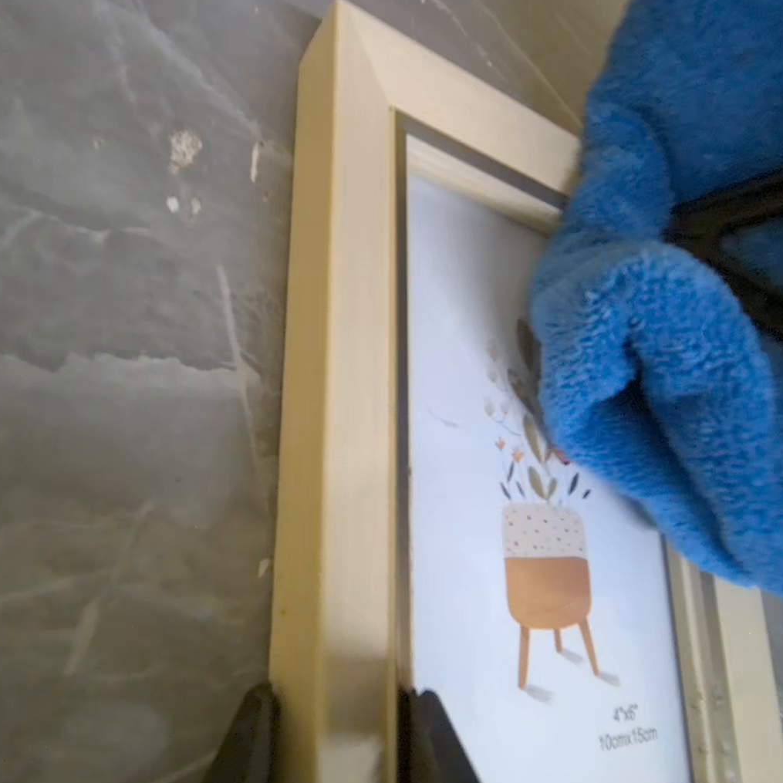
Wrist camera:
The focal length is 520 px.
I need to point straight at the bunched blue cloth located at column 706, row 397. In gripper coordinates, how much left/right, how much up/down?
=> 7.9 cm right, then 4.6 cm up
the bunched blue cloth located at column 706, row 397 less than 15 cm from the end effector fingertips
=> Yep
